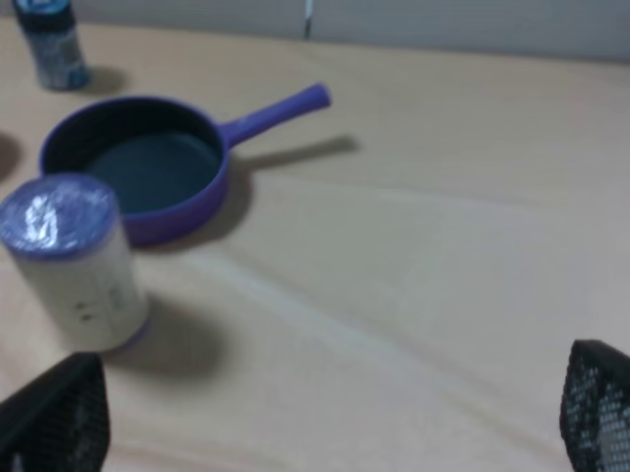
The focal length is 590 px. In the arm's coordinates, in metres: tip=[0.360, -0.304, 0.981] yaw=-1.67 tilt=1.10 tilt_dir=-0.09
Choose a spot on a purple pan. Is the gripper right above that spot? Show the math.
Purple pan: at (154, 147)
Going straight down, the gripper lands: below the image
Offset right in the image ≈ -0.144 m
Offset up in the image ≈ 0.343 m
Image right, in the arm's axes = (cos(yaw), sin(yaw)) = (cos(-1.67), sin(-1.67)) = (-0.099, -0.995)
Image up, in the arm's axes = (-sin(yaw), cos(yaw)) = (0.995, -0.099)
Move = offset right × image right + offset up × image up = -0.144 × (-0.099, -0.995) + 0.343 × (0.995, -0.099) = (0.356, 0.109) m
Goal = tip + move = (0.360, -0.304) + (0.356, 0.109) = (0.716, -0.195) m
Distance to move = √(0.356² + 0.109²) = 0.372 m
Lined up (within 0.02 m)? 0.372 ≥ 0.02, so no
